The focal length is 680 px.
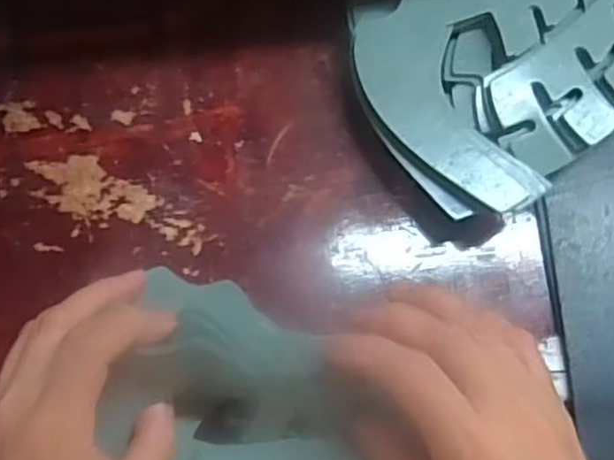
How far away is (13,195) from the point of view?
36.1cm

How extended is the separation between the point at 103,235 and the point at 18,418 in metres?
0.137

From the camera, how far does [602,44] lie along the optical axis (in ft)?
1.168

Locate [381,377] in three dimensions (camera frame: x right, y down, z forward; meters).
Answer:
(0.026, 0.053, 0.243)

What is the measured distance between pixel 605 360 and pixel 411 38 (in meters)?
0.189

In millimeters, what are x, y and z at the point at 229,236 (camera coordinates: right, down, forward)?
(-42, 5, 360)

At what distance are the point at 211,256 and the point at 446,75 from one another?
0.154 metres

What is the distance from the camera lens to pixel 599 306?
1.146ft

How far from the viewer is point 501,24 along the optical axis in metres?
0.358

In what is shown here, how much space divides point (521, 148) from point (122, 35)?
22.9 centimetres

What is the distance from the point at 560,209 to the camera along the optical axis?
0.364 m

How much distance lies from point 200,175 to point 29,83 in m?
0.114

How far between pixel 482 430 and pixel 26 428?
6.30 inches

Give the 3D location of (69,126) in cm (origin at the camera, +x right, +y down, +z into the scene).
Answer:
(-13.1, -5.5, 37.4)

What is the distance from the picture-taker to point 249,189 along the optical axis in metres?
0.367

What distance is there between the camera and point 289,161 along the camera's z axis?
0.372 meters

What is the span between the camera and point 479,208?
1.118 ft

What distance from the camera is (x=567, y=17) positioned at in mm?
361
